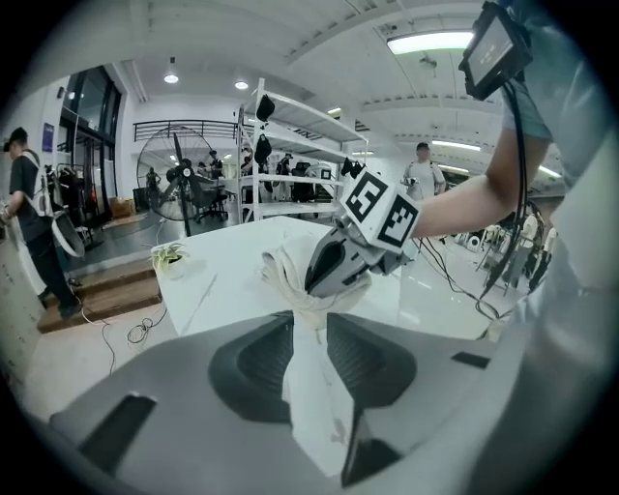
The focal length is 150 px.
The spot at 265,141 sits 113.2 centimeters from the camera.
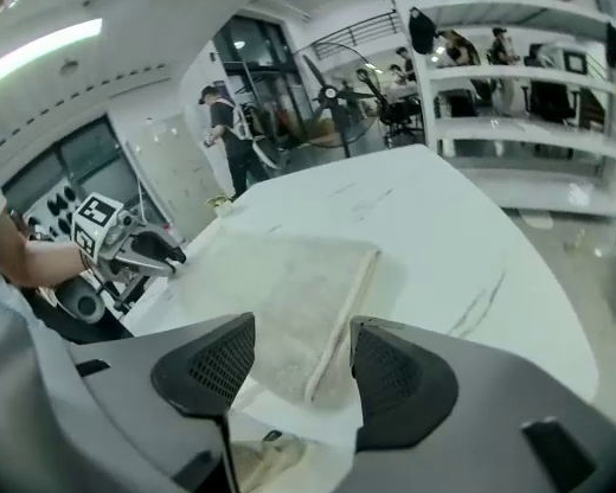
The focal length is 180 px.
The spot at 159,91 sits 173.6 centimeters from the camera.
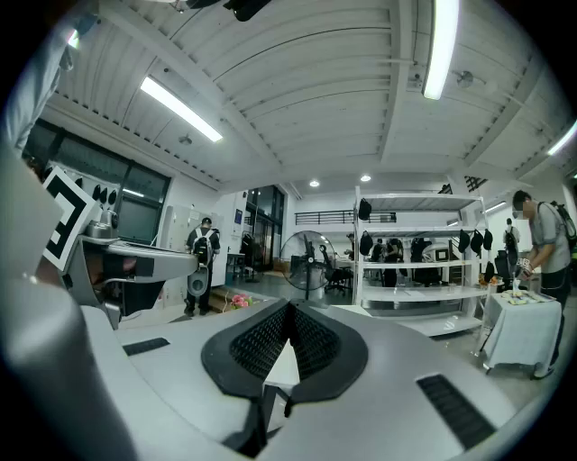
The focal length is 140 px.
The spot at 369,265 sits 139.5 centimeters from the camera.
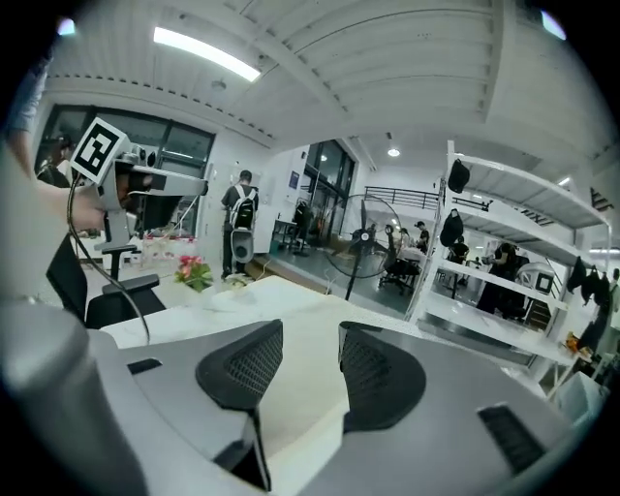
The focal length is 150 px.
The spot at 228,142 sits 225.2 centimeters from the camera.
